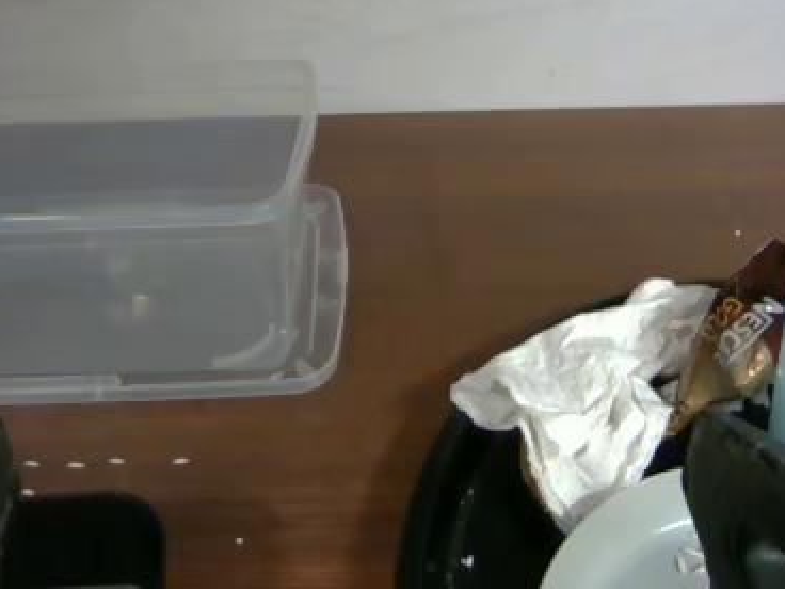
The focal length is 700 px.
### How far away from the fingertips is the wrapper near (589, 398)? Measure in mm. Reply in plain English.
The wrapper near (589, 398) is located 201 mm from the end effector's fingertips.

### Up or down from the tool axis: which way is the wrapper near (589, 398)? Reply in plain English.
To aim directly at the wrapper near (589, 398), the end effector must shift, in its own frame, down.

